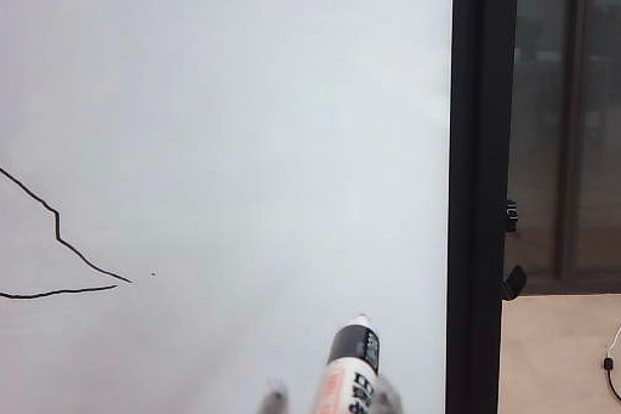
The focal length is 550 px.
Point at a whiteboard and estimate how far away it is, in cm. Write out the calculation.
Pixel: (220, 72)
Edges: (34, 190), (446, 190)
Size in pixels = 446 - 34 = 412 px
Actual size ~ 27.2 cm
Depth = focal length * actual size / size in pixels = 550 * 27.2 / 412 = 36.3 cm
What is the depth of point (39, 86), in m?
0.34
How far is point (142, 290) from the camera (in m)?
0.39
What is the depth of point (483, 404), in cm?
41.2
